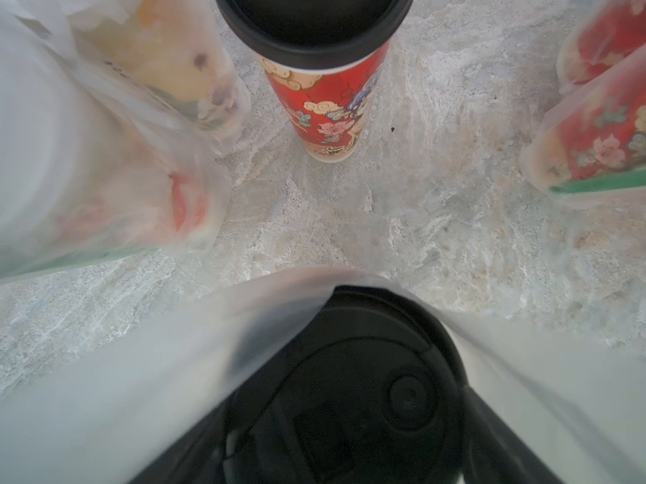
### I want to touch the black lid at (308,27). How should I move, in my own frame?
Left: 0.018 metres, then up: 0.108 metres, then forward: 0.071 metres

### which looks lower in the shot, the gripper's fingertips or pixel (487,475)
Pixel (487,475)

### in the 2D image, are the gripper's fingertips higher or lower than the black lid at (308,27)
Lower

